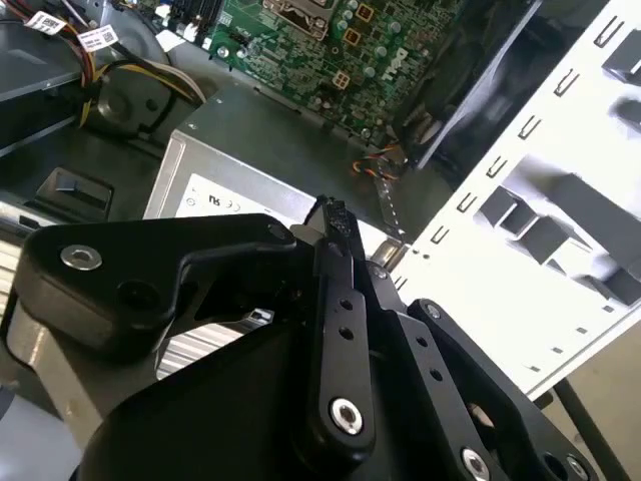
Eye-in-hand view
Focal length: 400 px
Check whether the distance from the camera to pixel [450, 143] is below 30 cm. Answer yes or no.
Yes
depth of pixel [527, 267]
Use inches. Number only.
17.0
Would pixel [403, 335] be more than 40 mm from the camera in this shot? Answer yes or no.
Yes
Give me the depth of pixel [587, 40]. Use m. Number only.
0.162
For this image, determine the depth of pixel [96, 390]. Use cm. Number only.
6.1
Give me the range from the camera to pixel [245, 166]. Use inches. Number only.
8.3
